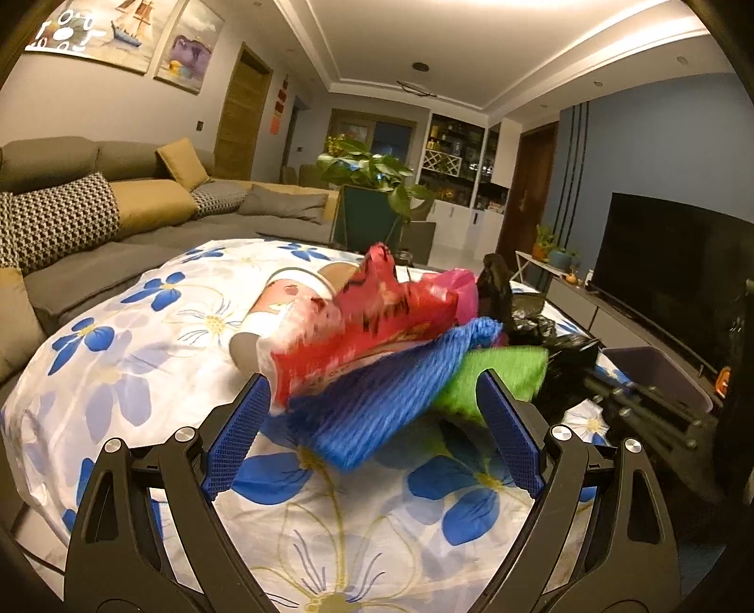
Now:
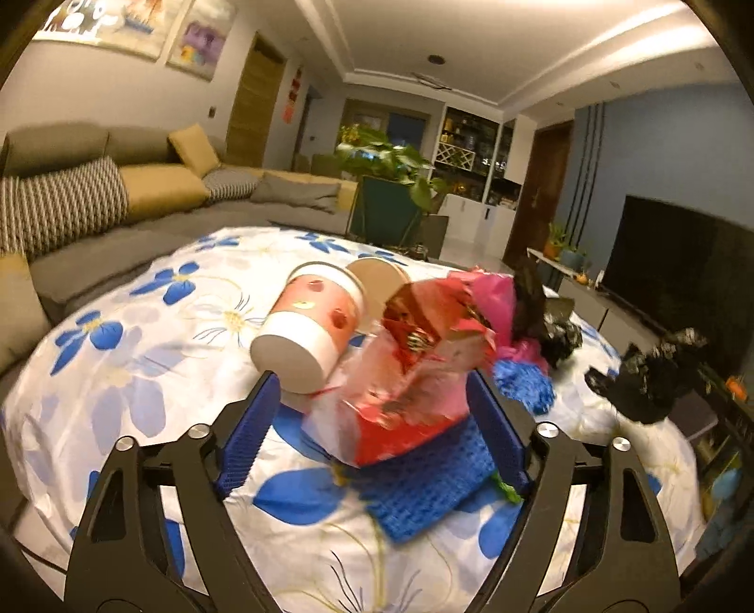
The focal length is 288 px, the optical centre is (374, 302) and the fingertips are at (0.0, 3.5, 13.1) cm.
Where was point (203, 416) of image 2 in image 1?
[185, 407]
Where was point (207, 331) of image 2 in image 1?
[190, 333]
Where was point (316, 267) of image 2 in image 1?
[291, 272]
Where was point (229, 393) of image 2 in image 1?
[209, 388]
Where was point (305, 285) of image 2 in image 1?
[281, 288]
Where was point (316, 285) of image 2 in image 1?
[291, 289]
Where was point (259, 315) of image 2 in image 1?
[238, 319]
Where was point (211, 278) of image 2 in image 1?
[196, 286]
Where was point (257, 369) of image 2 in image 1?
[236, 367]
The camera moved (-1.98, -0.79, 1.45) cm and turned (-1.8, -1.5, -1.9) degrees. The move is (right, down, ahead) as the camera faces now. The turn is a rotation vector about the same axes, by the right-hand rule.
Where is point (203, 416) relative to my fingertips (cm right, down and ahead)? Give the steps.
Match in image 1: (185, 407)
Lens distortion: noticeable, but triangulation still works here
With the camera's turn undone = (185, 407) rotated by (1.8, 1.5, 1.9) degrees = (194, 389)
Parallax in y = 389 - 416 = -27 px
Pixels from centre = 389 - 302 = 87 px
Depth = (focal length * move down - pixels from centre * move ahead) / parallax = (288 * (-0.79) - 87 * 1.45) / (-27) = (-227.52 - 126.15) / (-27) = -353.67 / (-27) = 13.1 cm
Right of the camera ~ -9.6 cm
Down from the camera ~ 6.4 cm
From the fingertips = (right, down, depth) - fingertips = (-9.6, 6.4, 13.1) - (0.0, 3.5, 13.1) = (-9.6, 2.9, 0.0) cm
Between the fingers? no
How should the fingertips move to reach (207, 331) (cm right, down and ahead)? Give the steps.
Match in image 1: (190, 333)
Lens distortion: noticeable, but triangulation still works here
With the camera's turn undone = (190, 333) rotated by (1.8, 1.5, 1.9) degrees = (200, 318)
Parallax in y = 318 - 331 = -13 px
Pixels from centre = 318 - 302 = 16 px
Depth = (focal length * move down - pixels from centre * move ahead) / parallax = (288 * (-0.79) - 16 * 1.45) / (-13) = (-227.52 - 23.2) / (-13) = -250.72 / (-13) = 19.3 cm
Right of the camera ~ -12.8 cm
Down from the camera ~ 2.2 cm
From the fingertips = (right, down, depth) - fingertips = (-12.8, 2.2, 19.3) - (0.0, 3.5, 13.1) = (-12.8, -1.3, 6.2) cm
Between the fingers? no
